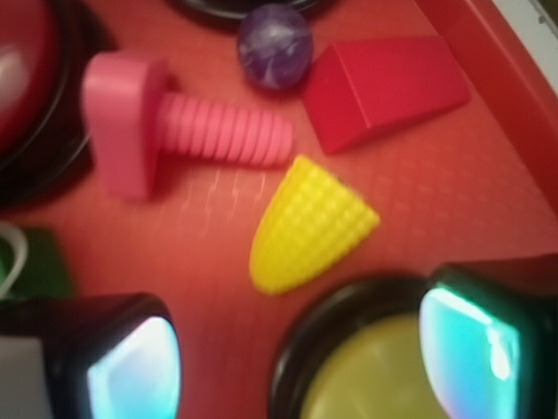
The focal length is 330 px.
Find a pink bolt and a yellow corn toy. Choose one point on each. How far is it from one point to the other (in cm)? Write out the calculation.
Pink bolt: pixel (134, 119), depth ≈ 8.0 cm
Yellow corn toy: pixel (315, 222), depth ≈ 9.3 cm
Gap across the image ≈ 5.2 cm
Depth gap = 9.3 − 8.0 = 1.3 cm
Total distance = √(gap across the image² + depth gap²) = √(5.2² + 1.3²) = 5.4 cm
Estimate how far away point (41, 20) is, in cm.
8.7
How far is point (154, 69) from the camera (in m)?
0.084
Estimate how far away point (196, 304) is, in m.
0.115
